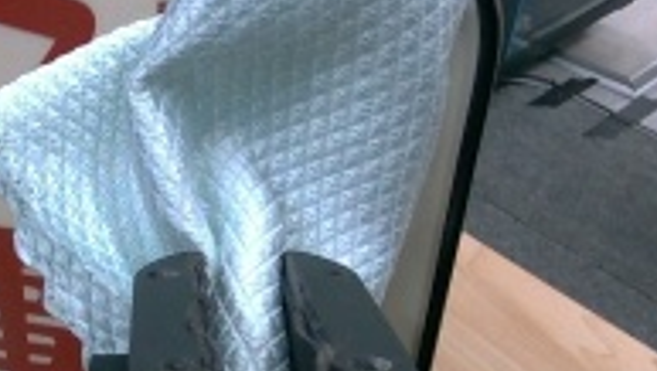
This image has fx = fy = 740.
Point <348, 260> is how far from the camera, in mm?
That's 109 mm.
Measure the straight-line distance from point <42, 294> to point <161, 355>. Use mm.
That's roughly 92 mm.
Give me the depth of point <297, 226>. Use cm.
Somewhere near 10.8 cm.
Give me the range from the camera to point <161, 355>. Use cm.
Close to 7.4 cm.
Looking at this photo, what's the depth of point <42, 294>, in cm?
15.3 cm or so.
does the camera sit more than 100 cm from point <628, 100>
yes
